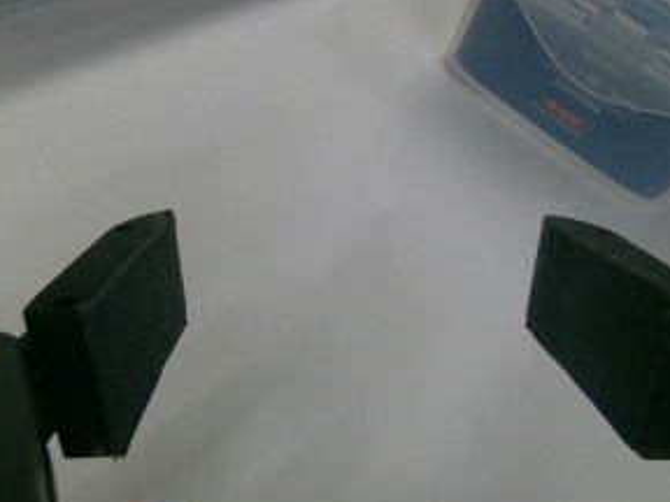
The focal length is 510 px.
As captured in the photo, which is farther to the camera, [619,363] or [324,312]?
[324,312]

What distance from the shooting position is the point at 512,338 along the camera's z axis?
16.7cm

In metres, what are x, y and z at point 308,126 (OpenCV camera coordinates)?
(-0.010, -0.048, 0.195)

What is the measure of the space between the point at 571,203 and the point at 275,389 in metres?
0.138

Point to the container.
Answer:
(633,84)

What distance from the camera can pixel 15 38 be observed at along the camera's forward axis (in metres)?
0.190

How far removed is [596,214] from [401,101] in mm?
90

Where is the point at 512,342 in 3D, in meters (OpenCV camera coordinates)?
(0.058, 0.030, 0.166)

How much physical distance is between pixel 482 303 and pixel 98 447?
0.426 ft

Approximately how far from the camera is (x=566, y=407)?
159 millimetres

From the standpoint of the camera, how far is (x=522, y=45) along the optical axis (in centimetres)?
19.5

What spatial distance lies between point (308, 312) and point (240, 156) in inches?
2.53

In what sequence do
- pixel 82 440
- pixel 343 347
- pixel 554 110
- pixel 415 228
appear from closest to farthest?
1. pixel 82 440
2. pixel 343 347
3. pixel 415 228
4. pixel 554 110

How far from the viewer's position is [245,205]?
0.173 metres

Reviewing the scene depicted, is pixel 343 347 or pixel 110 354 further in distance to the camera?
pixel 343 347

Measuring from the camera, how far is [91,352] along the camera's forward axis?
70 mm

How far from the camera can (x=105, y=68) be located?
0.191 metres

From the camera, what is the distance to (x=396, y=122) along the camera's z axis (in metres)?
0.205
